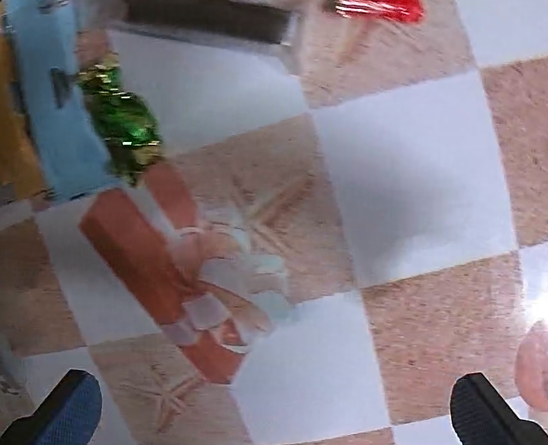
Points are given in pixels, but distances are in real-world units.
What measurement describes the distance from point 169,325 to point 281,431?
6.0 centimetres

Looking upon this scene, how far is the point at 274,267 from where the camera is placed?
13.4 cm

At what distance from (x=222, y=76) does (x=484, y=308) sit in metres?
0.111

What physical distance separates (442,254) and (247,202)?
0.062 metres

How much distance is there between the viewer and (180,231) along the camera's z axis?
137 millimetres

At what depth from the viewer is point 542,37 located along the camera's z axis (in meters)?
0.098

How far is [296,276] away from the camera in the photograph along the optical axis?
0.438 feet

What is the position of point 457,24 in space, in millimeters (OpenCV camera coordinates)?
(52, -57, 103)

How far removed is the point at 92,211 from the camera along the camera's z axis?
5.57 inches

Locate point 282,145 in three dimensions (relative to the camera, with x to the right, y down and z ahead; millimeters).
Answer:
(3, -23, 124)

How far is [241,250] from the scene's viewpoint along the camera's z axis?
13.5 cm

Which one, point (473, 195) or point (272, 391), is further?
point (272, 391)

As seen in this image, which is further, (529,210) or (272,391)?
(272,391)

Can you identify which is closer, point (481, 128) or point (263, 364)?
point (481, 128)

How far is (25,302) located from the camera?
0.159m

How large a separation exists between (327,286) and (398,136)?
5.1 centimetres

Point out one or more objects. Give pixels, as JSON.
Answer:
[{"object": "blue bar", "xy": [58, 87]}]

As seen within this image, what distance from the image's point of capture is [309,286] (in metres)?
0.134
